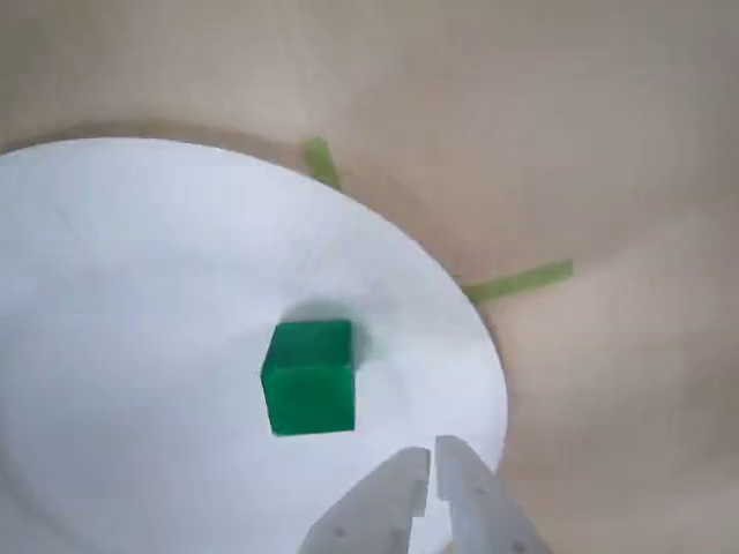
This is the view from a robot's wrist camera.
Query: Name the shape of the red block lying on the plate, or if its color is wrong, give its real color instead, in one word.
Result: Green
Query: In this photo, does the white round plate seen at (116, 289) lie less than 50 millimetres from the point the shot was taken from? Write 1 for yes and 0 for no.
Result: 0
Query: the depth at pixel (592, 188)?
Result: Roughly 98 millimetres.
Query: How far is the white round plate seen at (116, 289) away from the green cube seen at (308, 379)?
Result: Roughly 51 millimetres.
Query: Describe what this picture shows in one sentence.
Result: A green cube sits on a white round plate on a pale tan surface with two strips of green tape, and the tips of a gripper are visible at the bottom edge.
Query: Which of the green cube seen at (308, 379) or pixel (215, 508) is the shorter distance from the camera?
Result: The green cube seen at (308, 379).
